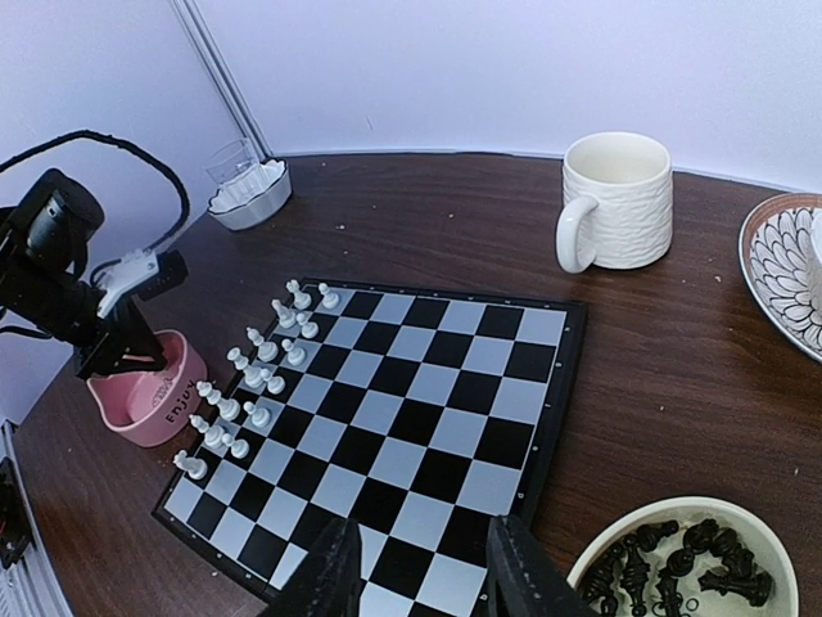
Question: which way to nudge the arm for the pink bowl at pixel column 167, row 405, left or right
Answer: left

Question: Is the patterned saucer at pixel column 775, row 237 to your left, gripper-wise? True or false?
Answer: False.

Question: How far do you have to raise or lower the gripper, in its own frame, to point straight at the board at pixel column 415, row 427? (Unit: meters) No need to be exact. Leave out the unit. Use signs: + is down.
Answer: 0.10

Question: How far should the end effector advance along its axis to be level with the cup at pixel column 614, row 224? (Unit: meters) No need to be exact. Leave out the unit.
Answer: 0.25

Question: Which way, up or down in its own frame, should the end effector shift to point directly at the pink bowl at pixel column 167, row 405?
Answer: down

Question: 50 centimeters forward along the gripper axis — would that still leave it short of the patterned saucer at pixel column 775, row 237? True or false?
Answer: False.

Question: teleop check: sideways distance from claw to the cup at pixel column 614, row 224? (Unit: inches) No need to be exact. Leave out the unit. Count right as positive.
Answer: 6

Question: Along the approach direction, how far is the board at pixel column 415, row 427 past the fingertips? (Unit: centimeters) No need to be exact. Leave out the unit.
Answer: 17

